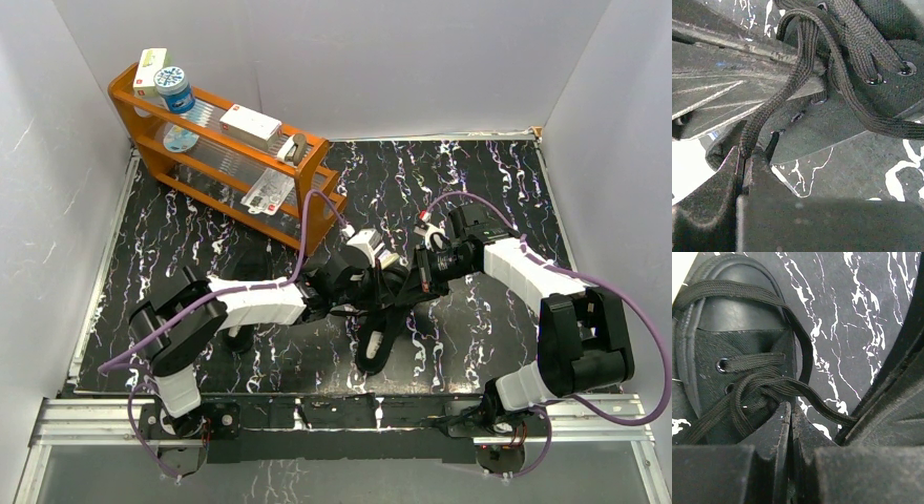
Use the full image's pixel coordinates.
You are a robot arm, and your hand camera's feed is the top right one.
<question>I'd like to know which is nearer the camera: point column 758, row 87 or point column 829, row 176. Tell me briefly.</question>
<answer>Closer: point column 758, row 87</answer>
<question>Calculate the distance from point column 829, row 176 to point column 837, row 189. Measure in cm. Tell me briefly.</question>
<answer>Best guess: 1.3 cm.</answer>
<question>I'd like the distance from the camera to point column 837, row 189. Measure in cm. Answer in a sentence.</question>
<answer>The camera is 27.1 cm from point column 837, row 189.</answer>
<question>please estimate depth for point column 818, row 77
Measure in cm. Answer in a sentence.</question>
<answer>It's about 14.7 cm away.</answer>
